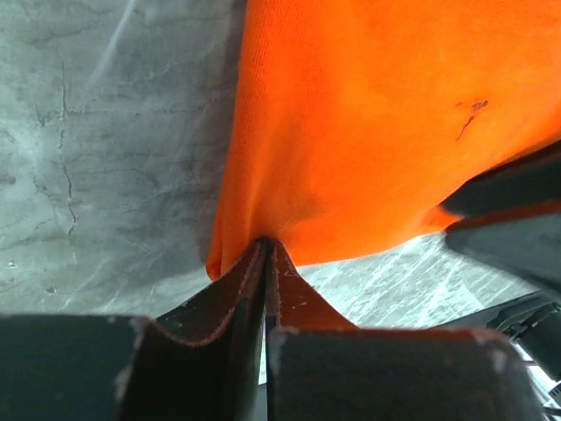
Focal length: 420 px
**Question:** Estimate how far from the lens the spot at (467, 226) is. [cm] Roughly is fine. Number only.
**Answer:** 16

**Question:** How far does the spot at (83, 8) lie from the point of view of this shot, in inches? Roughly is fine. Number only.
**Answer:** 3

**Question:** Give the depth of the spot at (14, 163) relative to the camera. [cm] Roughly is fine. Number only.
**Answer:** 9

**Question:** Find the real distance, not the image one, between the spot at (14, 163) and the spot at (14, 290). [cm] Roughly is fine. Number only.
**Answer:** 4

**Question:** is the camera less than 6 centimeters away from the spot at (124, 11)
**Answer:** no

